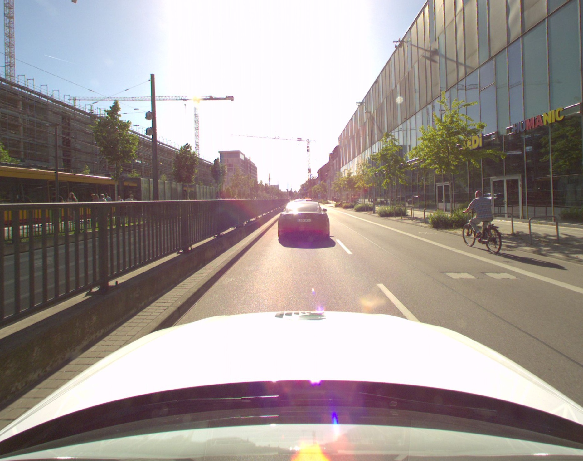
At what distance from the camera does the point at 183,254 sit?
18.9ft

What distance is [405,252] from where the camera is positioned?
861 cm

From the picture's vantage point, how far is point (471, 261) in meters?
7.42

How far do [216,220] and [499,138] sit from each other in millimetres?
16319

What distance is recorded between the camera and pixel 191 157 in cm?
2406

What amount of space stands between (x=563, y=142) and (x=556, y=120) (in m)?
4.55

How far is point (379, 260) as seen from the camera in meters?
7.55

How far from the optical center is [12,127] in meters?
53.5

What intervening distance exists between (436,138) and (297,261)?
10.7m

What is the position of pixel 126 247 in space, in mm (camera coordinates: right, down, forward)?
(-2105, 203, 3942)

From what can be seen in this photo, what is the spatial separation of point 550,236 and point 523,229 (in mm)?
1923

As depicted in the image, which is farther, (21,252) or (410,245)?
(410,245)

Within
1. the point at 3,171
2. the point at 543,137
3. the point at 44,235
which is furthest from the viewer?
the point at 543,137

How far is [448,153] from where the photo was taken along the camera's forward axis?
585 inches

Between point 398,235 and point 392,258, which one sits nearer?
point 392,258

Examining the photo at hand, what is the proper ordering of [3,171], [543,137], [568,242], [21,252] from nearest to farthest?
1. [21,252]
2. [568,242]
3. [3,171]
4. [543,137]

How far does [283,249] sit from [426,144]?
1027cm

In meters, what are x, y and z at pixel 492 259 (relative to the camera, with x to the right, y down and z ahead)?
(4.97, 0.70, 7.53)

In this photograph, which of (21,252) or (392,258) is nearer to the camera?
(21,252)

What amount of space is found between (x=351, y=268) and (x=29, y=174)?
1826 cm

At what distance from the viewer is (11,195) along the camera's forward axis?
1517 cm

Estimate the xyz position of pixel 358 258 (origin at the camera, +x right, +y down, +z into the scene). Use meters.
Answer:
(1.70, 0.69, 7.74)

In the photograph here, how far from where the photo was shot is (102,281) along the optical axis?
3505 mm
